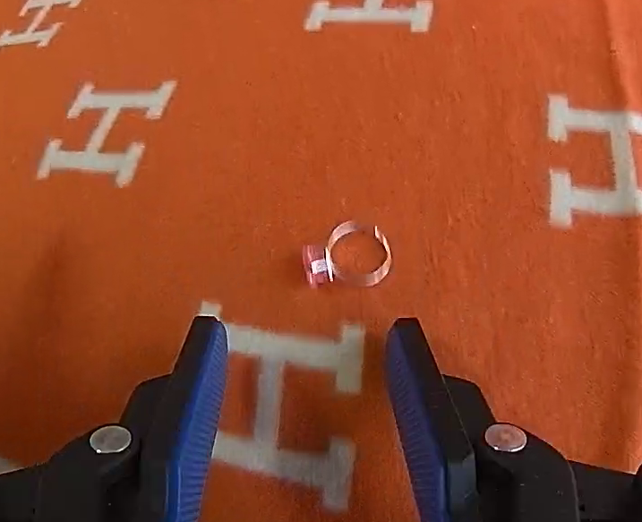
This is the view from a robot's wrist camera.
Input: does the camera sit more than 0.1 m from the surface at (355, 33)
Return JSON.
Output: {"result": true}
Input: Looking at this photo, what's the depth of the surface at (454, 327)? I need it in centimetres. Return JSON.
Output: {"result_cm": 13.1}
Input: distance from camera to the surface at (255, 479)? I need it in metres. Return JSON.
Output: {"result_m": 0.125}
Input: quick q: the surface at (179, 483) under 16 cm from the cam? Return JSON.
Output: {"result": true}
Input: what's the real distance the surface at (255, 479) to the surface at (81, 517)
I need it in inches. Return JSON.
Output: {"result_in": 2.6}
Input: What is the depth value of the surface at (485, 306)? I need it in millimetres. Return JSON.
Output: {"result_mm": 132}
